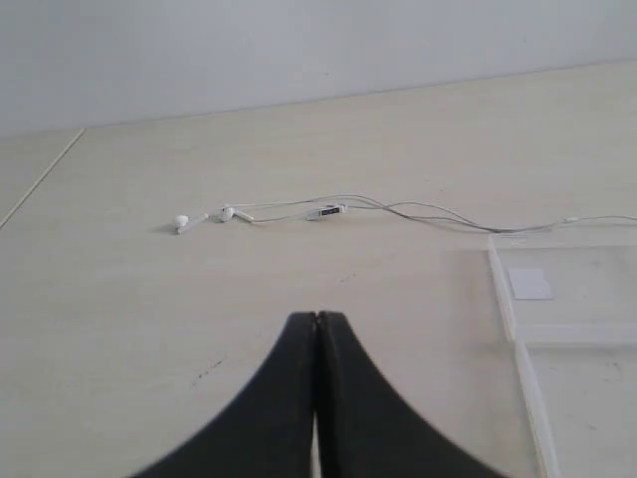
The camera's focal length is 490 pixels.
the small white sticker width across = 25 mm
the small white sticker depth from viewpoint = 350 mm
